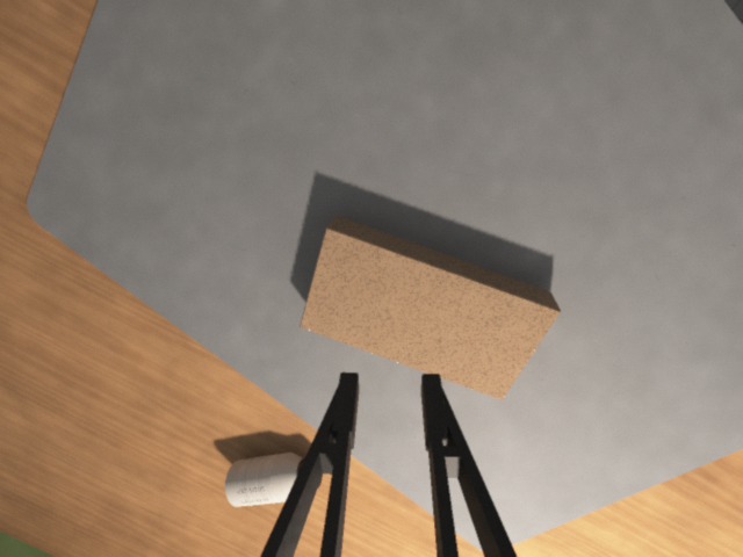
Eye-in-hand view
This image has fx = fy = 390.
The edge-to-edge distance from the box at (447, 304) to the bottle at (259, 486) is 16 centimetres.
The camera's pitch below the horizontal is 62 deg.
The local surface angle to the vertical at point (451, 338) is 90 deg.
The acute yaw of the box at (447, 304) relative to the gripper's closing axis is 18 deg.
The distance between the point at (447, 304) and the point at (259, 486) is 28 centimetres.
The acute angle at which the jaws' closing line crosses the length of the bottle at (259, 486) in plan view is 21 deg.
